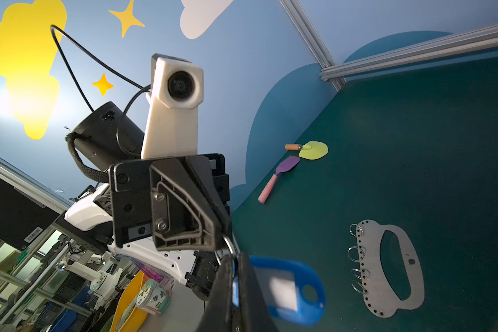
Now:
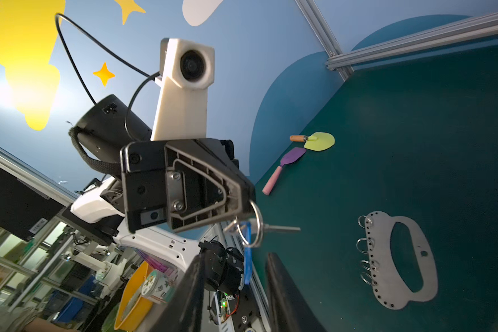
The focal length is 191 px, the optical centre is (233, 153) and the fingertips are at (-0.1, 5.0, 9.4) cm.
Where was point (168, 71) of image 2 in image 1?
[156, 91]
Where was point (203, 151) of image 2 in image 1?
[187, 176]
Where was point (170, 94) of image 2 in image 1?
[159, 113]
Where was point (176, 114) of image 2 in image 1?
[166, 132]
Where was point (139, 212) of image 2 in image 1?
[127, 228]
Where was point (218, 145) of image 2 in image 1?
[206, 165]
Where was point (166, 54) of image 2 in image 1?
[154, 73]
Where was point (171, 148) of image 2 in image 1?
[156, 171]
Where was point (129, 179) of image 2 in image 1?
[117, 197]
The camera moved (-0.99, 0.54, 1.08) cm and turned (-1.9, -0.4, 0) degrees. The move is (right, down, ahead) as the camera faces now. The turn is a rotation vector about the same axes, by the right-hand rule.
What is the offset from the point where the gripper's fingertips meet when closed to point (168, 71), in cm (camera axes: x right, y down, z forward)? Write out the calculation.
Same point in image 1: (156, 91)
Lens distortion: small, but non-square pixels can throw off triangulation
Depth ≈ 13.8 cm
Right of the camera ≈ -4.7 cm
Down from the camera ≈ -5.5 cm
Offset = (right, down, depth) - fingertips = (-4.7, -5.5, 13.8) - (-0.1, 5.0, 9.4) = (-4.6, -10.5, 4.4) cm
Is that point where the fingertips would close? no
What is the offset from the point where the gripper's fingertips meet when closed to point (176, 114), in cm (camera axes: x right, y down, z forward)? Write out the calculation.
Same point in image 1: (166, 132)
Lens distortion: small, but non-square pixels can throw off triangulation
Depth ≈ 15.0 cm
Right of the camera ≈ -4.4 cm
Down from the camera ≈ -2.8 cm
Offset = (right, down, depth) - fingertips = (-4.4, -2.8, 15.0) - (-0.1, 5.0, 9.4) = (-4.3, -7.8, 5.6) cm
Is that point where the fingertips would close? no
